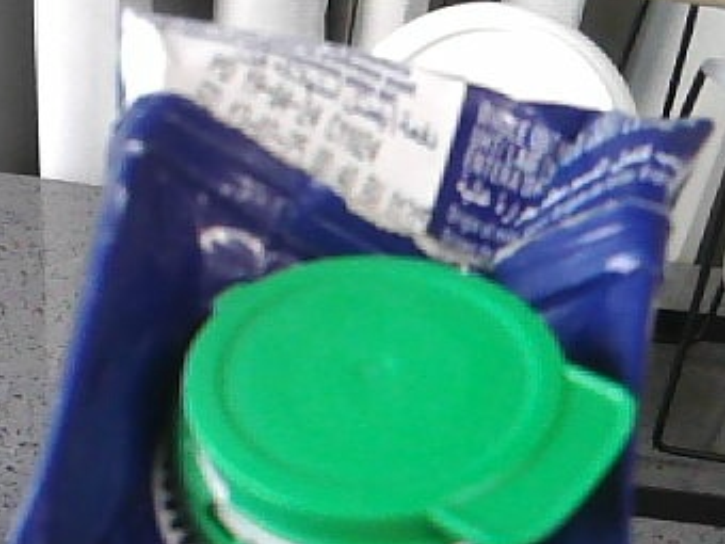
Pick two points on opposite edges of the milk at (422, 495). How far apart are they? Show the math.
Actual span ≈ 4.1 cm
Endpoints: (40, 472), (629, 508)
Span in pixels = √((629 - 40)² + (508 - 472)²) = 590 px
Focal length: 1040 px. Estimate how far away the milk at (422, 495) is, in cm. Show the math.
Depth = focal length · actual span / span in pixels = 1040 · 4.1 / 590 = 7.2 cm
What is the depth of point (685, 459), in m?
0.40
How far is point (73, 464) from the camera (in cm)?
7.1
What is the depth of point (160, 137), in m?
0.08
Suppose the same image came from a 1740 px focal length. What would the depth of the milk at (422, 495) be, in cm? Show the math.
Depth = focal length · actual span / span in pixels = 1740 · 4.1 / 590 = 12.1 cm
